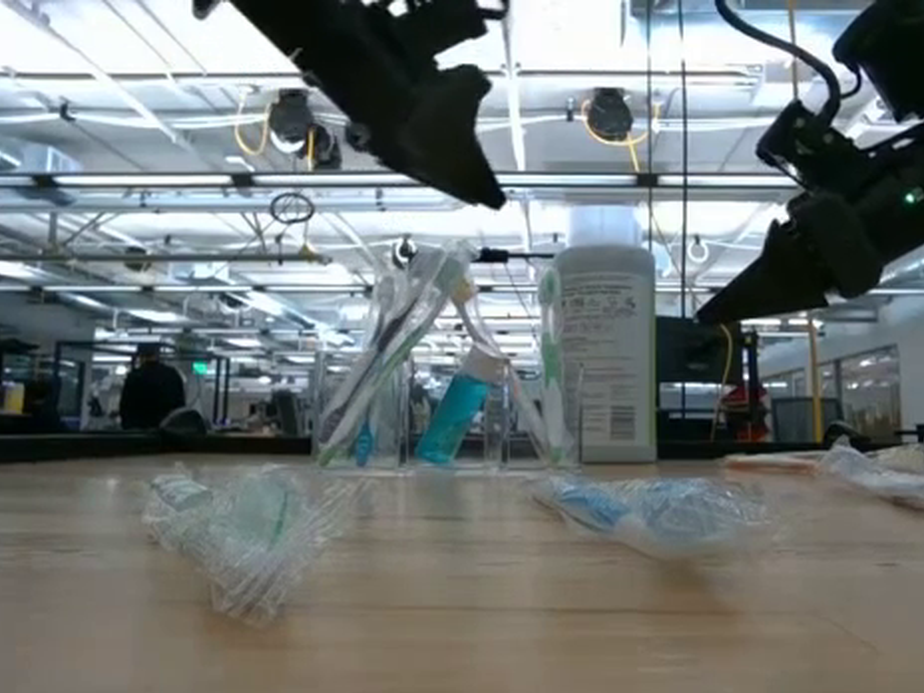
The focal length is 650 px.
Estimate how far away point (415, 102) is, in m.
0.35
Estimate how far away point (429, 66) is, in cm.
40.3
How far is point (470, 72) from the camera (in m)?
0.35
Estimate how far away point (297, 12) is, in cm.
36.6
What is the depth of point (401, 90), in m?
0.40
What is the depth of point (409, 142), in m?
0.35
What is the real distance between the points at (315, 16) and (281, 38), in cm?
2.5
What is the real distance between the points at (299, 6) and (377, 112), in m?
0.07
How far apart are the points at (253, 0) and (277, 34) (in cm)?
2.0
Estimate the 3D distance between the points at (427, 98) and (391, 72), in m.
0.06
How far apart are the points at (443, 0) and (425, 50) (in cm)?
3.3
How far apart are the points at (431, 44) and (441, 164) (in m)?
0.07
